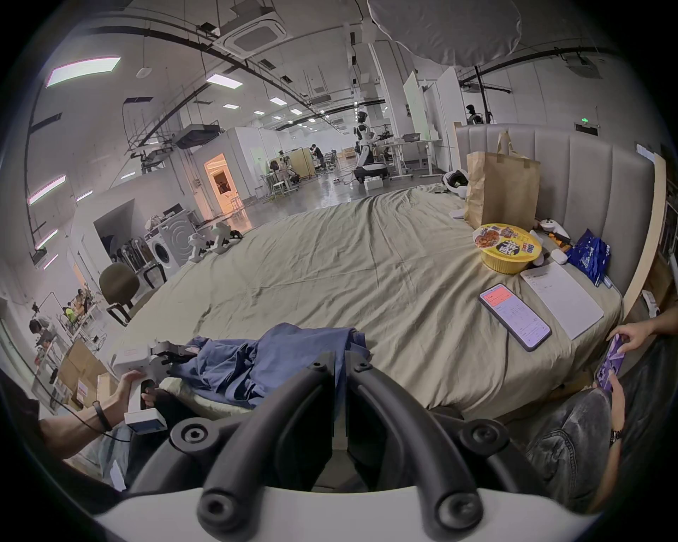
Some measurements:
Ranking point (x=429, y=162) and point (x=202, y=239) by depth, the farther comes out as point (x=429, y=162).
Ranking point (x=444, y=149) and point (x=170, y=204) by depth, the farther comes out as point (x=170, y=204).
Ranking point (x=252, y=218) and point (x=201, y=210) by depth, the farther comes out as point (x=201, y=210).
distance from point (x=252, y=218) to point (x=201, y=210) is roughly 381 cm
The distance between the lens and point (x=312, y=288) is 52 cm.
